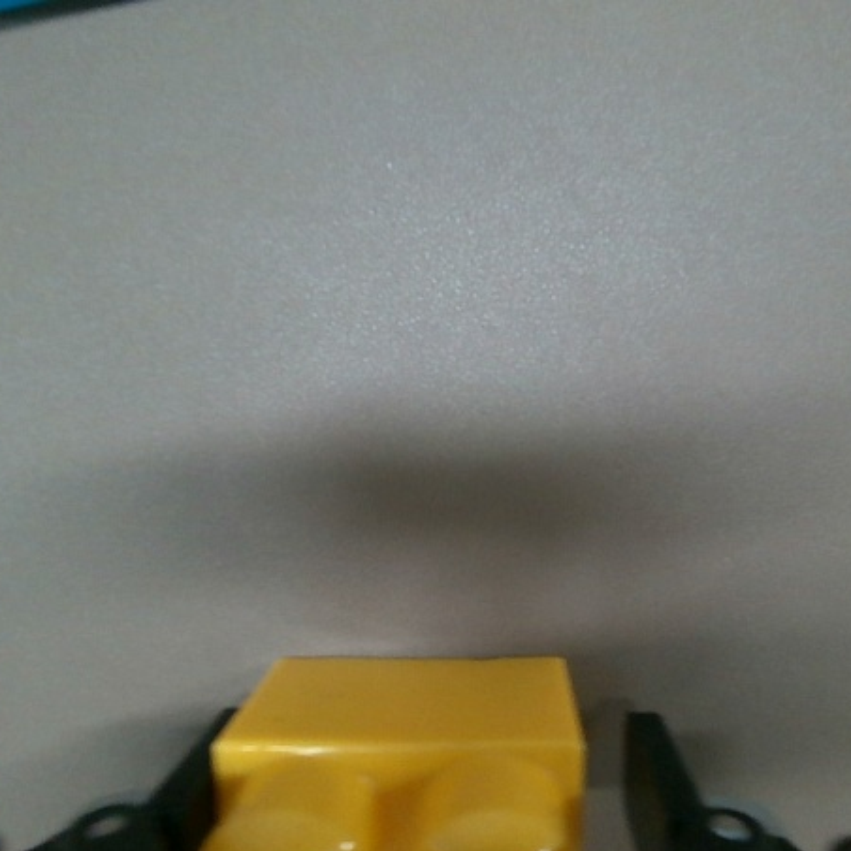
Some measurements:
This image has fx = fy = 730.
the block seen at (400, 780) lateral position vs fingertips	left 0.4 cm
